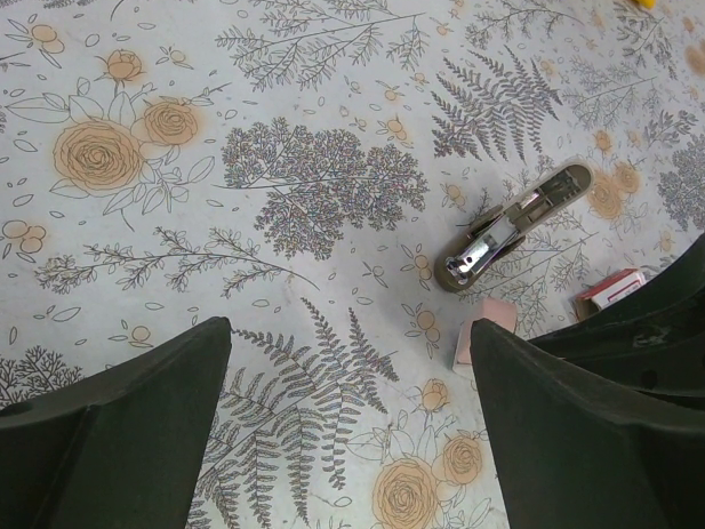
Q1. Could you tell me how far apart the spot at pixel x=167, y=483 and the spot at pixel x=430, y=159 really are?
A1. 25.6 cm.

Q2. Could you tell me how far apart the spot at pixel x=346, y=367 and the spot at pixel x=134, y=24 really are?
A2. 22.5 cm.

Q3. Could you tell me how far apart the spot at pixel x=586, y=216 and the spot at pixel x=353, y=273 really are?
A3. 21.3 cm.

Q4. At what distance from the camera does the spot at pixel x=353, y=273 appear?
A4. 25.8 cm.

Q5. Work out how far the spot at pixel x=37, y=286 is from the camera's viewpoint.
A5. 19.8 cm.

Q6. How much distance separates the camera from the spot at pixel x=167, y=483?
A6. 10.2 cm.

